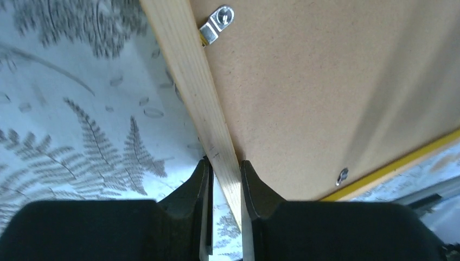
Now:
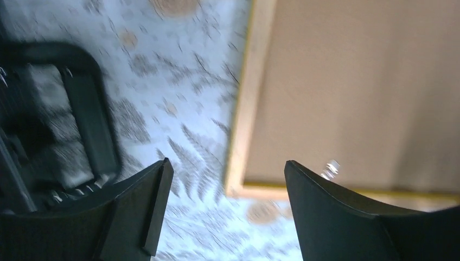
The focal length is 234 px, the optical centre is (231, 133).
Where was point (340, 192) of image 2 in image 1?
on the gripper
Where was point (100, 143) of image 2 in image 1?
out of view
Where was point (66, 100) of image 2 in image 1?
out of view
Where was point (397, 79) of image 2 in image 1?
out of view
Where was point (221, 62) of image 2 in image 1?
out of view
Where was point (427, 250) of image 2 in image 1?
on the gripper
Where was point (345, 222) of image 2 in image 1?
on the gripper
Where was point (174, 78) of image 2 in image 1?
out of view
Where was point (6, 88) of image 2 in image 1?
out of view
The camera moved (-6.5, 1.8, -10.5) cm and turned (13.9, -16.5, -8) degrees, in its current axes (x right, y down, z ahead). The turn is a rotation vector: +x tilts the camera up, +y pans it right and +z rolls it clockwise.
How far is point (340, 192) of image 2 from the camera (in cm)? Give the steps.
Match in image 1: it moves with the camera, so can't triangulate
Depth ~ 8.9 cm
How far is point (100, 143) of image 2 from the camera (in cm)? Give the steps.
Match in image 1: out of view, so can't triangulate
Depth ~ 20.1 cm
